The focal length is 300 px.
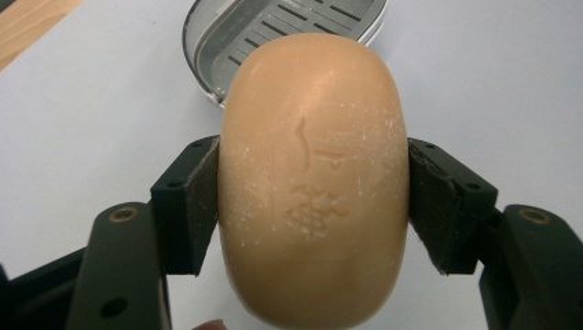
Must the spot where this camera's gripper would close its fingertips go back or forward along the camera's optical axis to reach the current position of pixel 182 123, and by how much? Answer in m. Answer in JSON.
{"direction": "forward", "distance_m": 0.106}

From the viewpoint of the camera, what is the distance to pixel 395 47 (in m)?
0.226

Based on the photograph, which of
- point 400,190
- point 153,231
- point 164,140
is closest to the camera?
point 153,231

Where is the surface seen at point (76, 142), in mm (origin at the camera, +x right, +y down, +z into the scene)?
(-153, -16, 210)

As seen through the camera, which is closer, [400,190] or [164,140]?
[400,190]

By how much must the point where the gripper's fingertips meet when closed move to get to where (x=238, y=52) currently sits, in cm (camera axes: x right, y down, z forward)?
(-3.8, -6.5, 7.7)

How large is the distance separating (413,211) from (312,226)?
37 mm

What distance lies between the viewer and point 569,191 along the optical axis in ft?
0.685

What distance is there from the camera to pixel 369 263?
0.266ft

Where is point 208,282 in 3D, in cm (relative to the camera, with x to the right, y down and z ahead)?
(-5.5, 7.7, 19.5)

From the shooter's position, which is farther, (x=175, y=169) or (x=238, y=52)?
(x=238, y=52)

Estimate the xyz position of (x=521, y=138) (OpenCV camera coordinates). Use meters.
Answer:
(0.167, -0.020, 0.215)

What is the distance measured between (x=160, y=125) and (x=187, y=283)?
0.111 meters

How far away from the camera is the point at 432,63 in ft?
0.735

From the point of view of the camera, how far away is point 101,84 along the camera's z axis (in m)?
0.218

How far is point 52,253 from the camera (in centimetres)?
19.6

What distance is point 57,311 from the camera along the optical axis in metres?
0.065

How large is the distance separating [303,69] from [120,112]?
18.1 centimetres

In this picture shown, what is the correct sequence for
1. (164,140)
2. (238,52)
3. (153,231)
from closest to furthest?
1. (153,231)
2. (238,52)
3. (164,140)

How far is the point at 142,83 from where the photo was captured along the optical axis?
0.218 metres

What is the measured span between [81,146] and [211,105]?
0.312 ft

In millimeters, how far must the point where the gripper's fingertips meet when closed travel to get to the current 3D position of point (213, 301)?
137

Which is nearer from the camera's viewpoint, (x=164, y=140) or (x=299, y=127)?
(x=299, y=127)

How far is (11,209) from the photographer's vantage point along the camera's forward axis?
7.90 inches

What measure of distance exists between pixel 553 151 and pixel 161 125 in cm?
28.2

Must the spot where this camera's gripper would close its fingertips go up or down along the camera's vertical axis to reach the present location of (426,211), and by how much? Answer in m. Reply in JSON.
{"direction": "down", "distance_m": 0.018}

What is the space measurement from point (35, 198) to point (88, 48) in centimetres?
11.5
